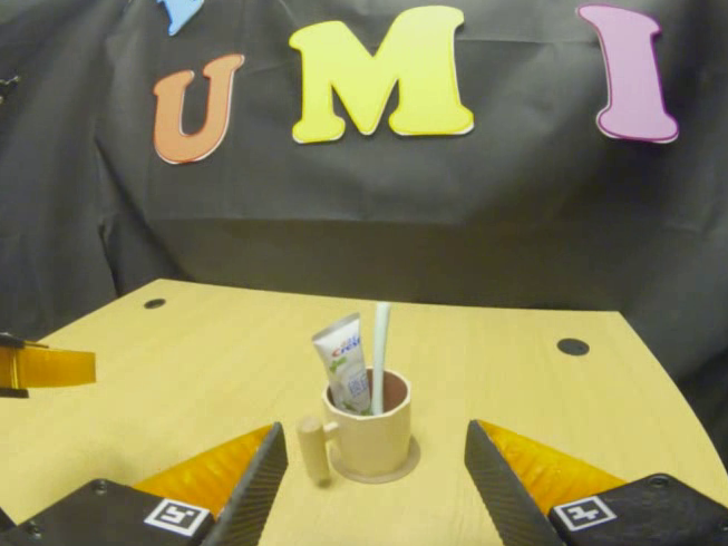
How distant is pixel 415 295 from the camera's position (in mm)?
696

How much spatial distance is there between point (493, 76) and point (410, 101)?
0.154 meters

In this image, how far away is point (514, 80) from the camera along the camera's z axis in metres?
0.495

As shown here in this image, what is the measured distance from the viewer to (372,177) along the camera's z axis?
25.49 inches

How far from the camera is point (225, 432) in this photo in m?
0.337

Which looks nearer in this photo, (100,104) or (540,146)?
(540,146)

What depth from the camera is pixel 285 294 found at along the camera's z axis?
78.2 cm

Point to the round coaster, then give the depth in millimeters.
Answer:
(405,470), 290 millimeters

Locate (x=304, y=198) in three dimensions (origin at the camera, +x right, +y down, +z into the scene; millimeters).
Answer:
(-116, -168, 708)

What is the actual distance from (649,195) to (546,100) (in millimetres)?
248

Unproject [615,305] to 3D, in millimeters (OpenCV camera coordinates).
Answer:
(463, 59, 560)

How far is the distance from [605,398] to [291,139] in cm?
73.3

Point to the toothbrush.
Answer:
(380, 343)

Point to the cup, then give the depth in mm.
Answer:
(371, 434), 269 mm

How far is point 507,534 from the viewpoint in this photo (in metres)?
0.078

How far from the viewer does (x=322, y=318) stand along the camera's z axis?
0.646 m

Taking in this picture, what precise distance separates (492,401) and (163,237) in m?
0.896

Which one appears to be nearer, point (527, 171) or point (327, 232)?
point (527, 171)

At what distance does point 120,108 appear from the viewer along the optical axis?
761mm

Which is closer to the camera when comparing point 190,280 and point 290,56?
point 290,56
